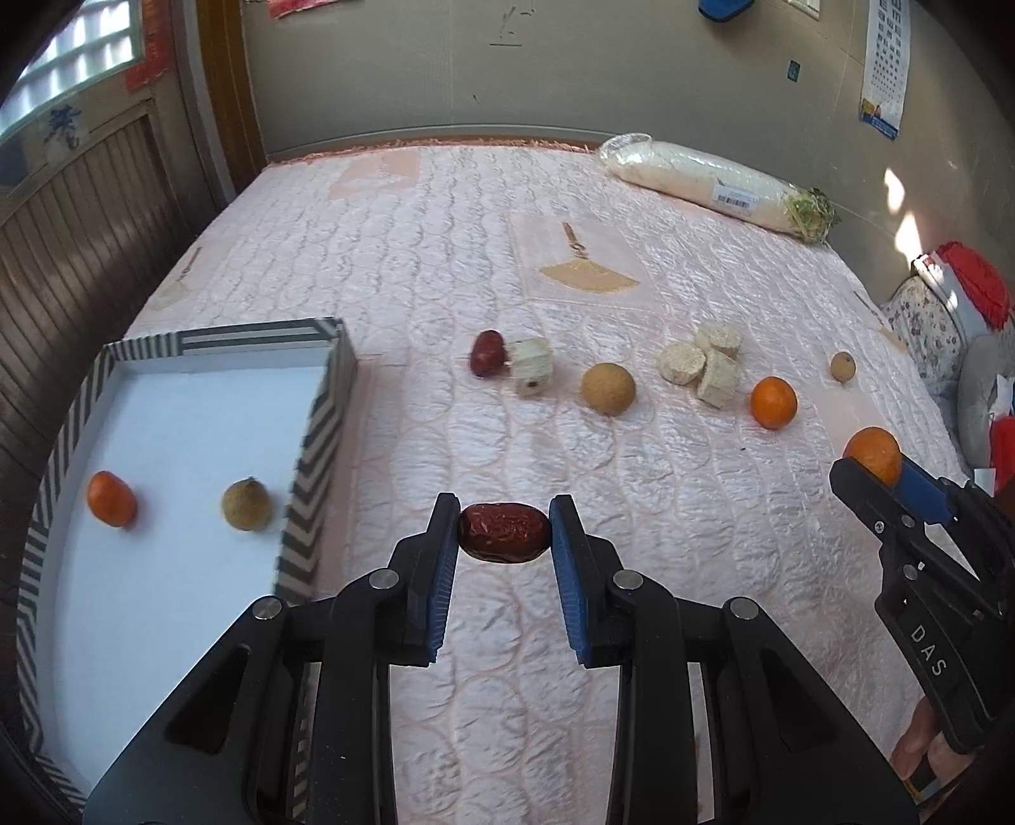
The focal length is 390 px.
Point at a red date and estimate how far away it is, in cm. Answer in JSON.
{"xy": [505, 534], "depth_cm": 10.8}
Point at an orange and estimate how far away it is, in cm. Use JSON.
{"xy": [773, 399], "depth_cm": 18.9}
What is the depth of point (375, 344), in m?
0.22
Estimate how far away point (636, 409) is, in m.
0.21
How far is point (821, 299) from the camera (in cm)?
29.4
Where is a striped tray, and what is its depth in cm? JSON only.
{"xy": [220, 344], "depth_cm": 19.1}
